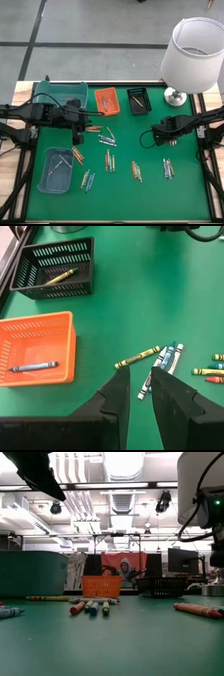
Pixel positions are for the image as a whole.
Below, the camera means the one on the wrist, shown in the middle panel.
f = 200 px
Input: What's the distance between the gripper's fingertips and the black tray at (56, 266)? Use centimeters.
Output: 41.2
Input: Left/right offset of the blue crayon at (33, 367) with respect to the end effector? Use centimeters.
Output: left by 16.3
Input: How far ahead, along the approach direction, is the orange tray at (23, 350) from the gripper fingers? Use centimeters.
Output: 24.5
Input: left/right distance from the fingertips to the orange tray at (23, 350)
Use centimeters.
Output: left by 19.3
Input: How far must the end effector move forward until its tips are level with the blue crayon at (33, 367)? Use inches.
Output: 8.3
